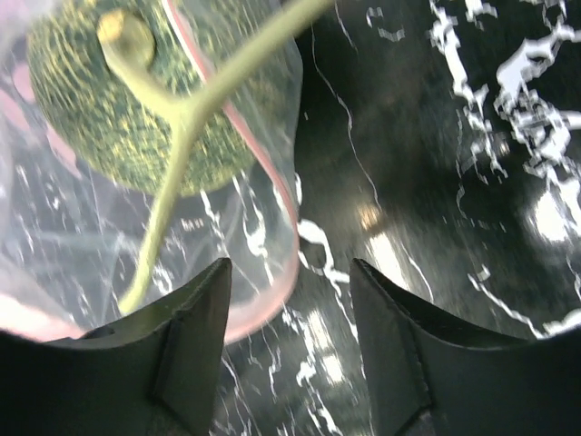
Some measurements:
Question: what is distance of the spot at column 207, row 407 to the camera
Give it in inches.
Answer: approximately 4.3 inches

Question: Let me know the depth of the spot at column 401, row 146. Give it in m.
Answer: approximately 0.190 metres

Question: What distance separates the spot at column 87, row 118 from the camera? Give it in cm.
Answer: approximately 14.4 centimetres

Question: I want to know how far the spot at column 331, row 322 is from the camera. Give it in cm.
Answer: approximately 23.8 centimetres

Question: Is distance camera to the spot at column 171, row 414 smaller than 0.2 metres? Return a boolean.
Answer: true

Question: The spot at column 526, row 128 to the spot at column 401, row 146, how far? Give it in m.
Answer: approximately 0.057 metres

